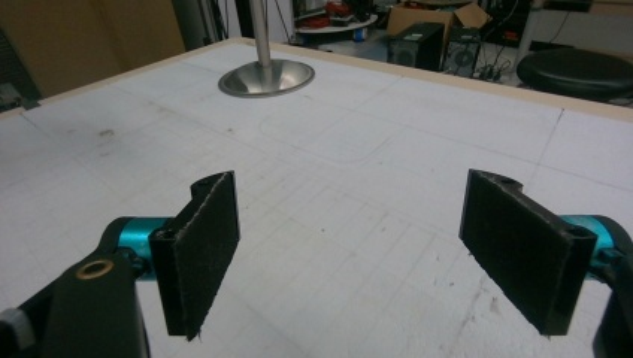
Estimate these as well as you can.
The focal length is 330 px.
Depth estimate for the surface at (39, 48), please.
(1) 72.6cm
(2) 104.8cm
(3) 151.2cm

(3) 151.2cm

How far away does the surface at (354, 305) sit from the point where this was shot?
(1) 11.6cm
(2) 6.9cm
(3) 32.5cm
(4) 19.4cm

(4) 19.4cm

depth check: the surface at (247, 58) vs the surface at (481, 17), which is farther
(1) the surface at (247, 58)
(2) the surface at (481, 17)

(2) the surface at (481, 17)

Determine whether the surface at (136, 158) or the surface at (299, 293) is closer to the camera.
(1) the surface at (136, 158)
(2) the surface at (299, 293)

(2) the surface at (299, 293)

